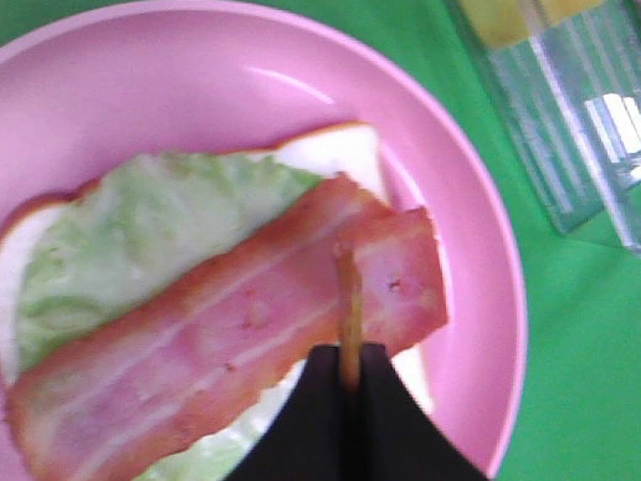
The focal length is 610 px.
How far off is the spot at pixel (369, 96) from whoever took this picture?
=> About 21.2 centimetres.
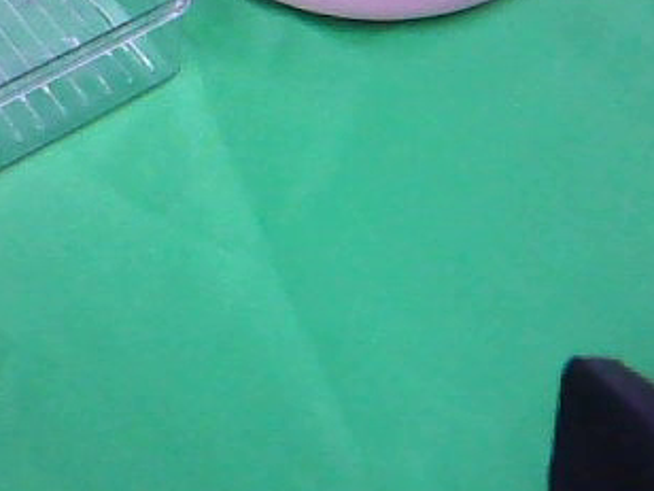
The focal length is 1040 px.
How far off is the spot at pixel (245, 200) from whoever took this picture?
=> About 42.0 centimetres.
